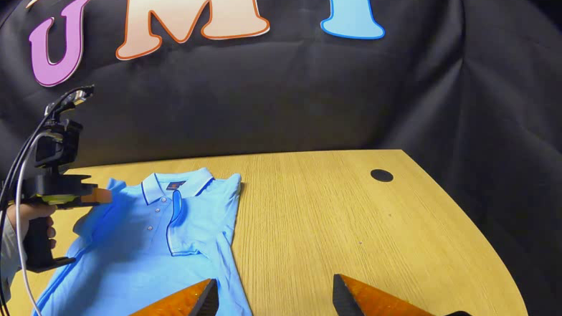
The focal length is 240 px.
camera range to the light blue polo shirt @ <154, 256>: 0.28 metres
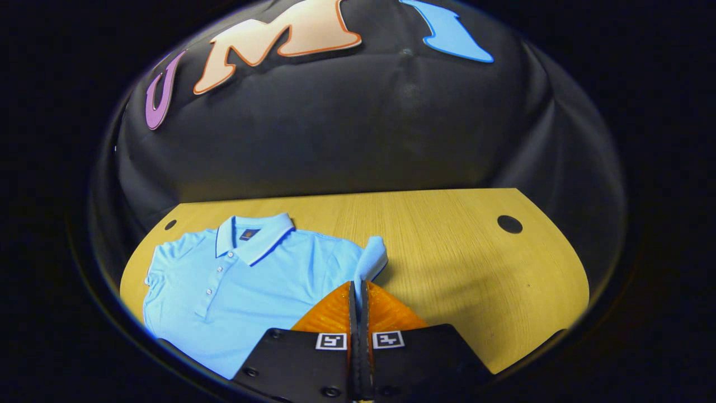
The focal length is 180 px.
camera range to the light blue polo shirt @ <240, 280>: 0.19 metres
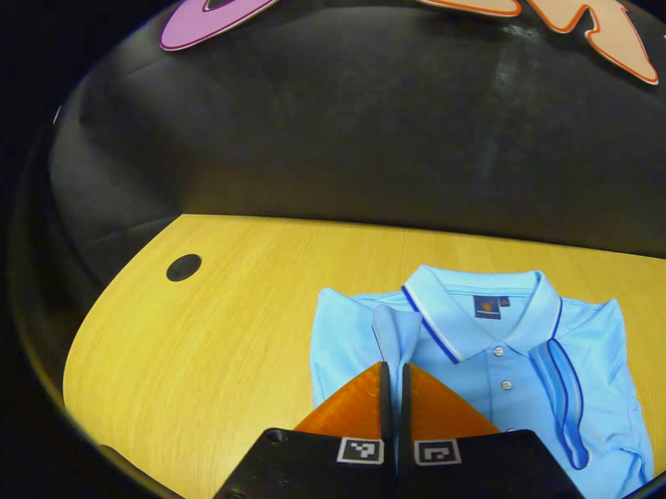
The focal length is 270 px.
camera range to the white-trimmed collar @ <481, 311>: 0.21 metres
